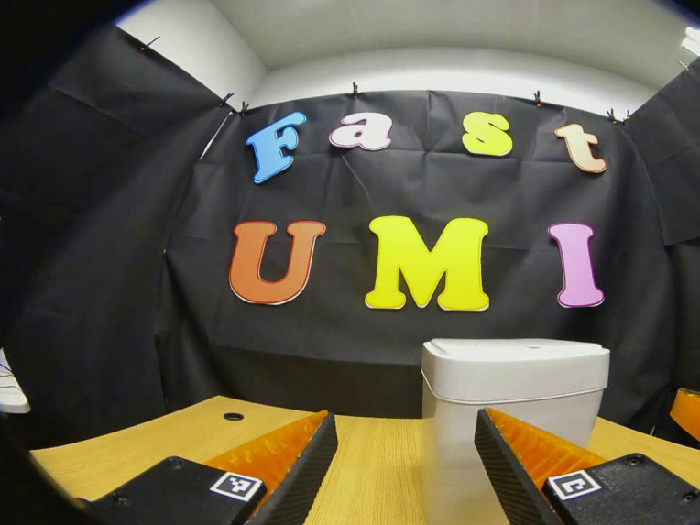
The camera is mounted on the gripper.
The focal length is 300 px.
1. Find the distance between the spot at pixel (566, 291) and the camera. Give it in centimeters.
63.5
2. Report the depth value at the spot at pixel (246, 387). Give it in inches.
28.2
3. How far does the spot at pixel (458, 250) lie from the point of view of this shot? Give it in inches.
29.2
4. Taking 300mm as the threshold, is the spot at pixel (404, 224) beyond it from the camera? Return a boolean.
true
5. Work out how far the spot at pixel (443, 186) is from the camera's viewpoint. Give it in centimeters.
81.9
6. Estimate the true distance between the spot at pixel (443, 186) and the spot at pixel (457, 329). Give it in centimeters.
47.6
